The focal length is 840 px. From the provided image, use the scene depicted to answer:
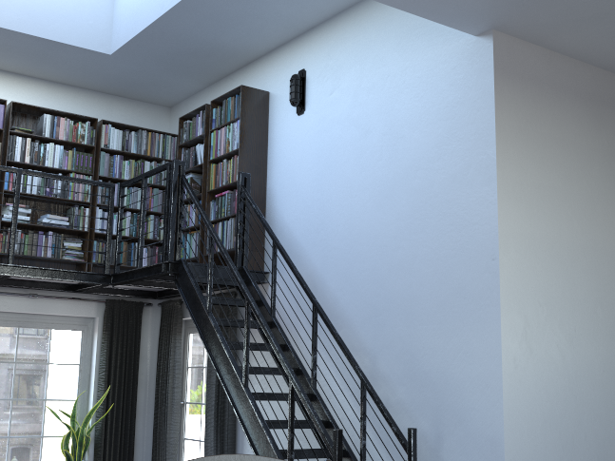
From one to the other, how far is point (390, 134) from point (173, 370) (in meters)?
3.47

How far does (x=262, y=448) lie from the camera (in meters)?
5.37

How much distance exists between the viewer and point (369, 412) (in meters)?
5.87

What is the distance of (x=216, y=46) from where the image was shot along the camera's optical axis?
7438 millimetres

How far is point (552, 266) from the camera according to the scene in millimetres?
5351

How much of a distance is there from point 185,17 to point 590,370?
4106 mm

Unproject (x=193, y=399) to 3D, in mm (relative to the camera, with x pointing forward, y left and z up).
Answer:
(8240, 1113, -1648)

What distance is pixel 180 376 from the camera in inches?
319

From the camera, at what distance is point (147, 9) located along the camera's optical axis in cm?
708

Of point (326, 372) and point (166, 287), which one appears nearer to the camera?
point (326, 372)

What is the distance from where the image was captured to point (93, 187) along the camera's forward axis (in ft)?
27.3

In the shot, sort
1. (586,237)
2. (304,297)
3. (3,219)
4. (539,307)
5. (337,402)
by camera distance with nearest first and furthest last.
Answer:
(539,307)
(586,237)
(337,402)
(304,297)
(3,219)

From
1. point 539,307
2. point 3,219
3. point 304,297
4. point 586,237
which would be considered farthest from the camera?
point 3,219

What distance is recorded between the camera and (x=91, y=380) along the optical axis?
831 centimetres

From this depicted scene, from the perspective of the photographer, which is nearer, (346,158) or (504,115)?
(504,115)

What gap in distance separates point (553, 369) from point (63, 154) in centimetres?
509

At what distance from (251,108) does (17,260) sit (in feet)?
8.89

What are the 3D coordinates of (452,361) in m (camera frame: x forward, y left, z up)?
(5.28, -0.90, -0.81)

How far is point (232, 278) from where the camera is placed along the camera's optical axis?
22.6 ft

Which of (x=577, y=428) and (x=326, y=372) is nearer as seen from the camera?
(x=577, y=428)

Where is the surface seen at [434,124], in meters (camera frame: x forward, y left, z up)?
(5.67, -0.86, 0.72)

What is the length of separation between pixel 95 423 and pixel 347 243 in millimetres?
3400

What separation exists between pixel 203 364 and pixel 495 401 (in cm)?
380
